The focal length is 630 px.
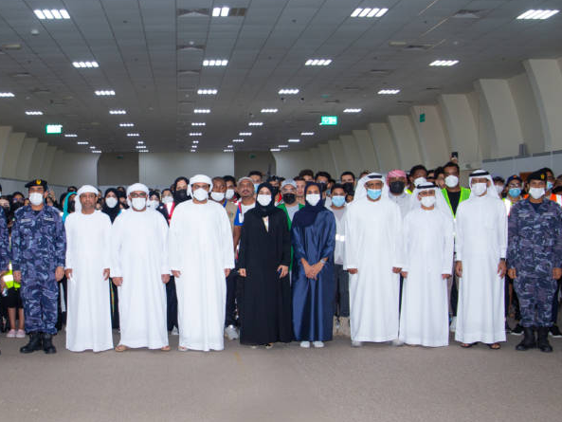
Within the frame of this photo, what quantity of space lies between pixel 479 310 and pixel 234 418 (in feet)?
11.8

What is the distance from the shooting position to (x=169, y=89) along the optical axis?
18750mm

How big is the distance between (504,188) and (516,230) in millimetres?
3083

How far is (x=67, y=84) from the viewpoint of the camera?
57.2 feet

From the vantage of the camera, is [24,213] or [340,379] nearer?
[340,379]

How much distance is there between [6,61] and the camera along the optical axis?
1454 centimetres

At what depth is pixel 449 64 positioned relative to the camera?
17.0m

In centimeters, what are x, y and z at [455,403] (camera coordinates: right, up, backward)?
(129, -144, -483)

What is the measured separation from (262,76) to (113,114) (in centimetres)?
793

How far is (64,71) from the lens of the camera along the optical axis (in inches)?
622

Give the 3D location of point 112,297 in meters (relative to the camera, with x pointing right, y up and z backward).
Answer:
(-2.19, -1.12, -7.93)

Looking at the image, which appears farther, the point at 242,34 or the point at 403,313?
the point at 242,34

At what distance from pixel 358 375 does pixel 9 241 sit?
407 centimetres

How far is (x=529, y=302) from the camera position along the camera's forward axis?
6.91 metres

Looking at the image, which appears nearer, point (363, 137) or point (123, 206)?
point (123, 206)

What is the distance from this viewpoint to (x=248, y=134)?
30.1m

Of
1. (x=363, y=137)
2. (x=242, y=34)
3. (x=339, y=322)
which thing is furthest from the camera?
(x=363, y=137)

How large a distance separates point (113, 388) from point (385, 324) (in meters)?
3.24

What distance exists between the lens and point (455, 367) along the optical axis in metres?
6.02

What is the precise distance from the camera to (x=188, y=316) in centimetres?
663

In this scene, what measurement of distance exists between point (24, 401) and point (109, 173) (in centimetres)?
3601

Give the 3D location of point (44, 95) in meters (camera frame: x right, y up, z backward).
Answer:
(-7.37, 3.62, -18.99)

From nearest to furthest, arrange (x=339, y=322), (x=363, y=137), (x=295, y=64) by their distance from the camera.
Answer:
(x=339, y=322), (x=295, y=64), (x=363, y=137)
